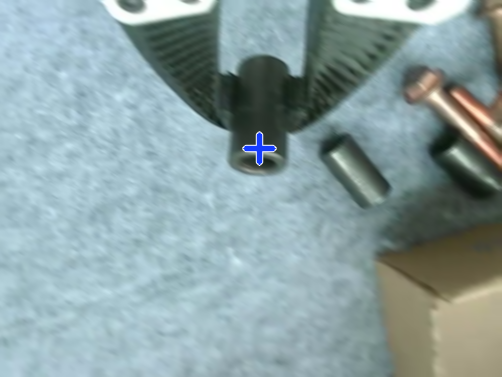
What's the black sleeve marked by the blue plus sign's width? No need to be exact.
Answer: 2 cm
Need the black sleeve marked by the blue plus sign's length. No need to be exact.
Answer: 4 cm
